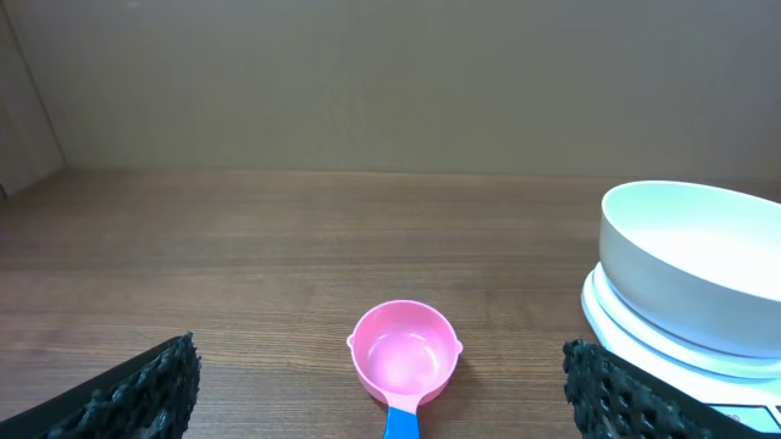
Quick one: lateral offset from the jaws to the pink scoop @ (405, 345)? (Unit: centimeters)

1.2 cm right, approximately.

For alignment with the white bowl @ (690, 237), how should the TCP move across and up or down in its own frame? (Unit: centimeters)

Go 26.9 cm right and 9.7 cm down.

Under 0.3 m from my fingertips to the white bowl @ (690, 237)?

no

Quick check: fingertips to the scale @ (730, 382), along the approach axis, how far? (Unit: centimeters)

Around 11.9 cm forward.

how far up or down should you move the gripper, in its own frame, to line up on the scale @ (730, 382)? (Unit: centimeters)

You'd move 14.1 cm down.

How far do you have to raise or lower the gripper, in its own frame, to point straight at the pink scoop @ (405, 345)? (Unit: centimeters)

It's 14.9 cm down in the gripper's frame.

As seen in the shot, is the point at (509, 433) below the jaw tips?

Yes.

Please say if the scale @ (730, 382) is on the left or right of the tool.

The answer is right.

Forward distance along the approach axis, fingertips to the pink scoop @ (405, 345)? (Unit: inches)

Something like 6.3 in.

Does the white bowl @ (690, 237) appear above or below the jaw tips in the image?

The white bowl @ (690, 237) appears above the jaw tips in the image.

